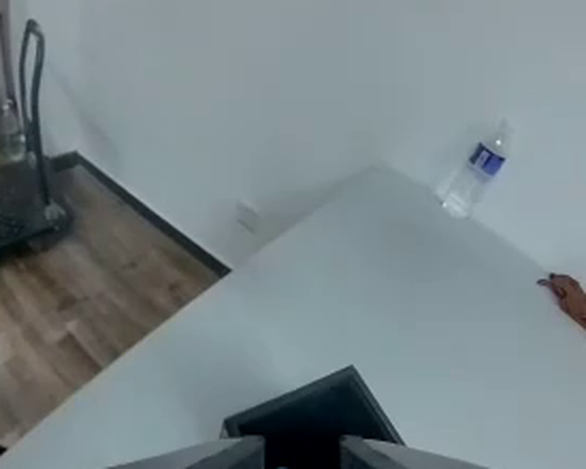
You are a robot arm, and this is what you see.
Is the reddish-brown cloth located at <576, 305> farther from the camera than the spot at <405, 431>?

Yes

What's farther from the viewpoint: the spot at <37, 382> or the spot at <373, 290>?

I think the spot at <37, 382>.

Find the distance between the spot at <478, 305> and the camera.

I'd say 44.9 cm.

Okay, how far behind the spot at <476, 263> does the spot at <429, 160> sit?

14.6 cm more distance.

What's the camera's distance to the spot at <378, 82>?

Approximately 67.3 cm.

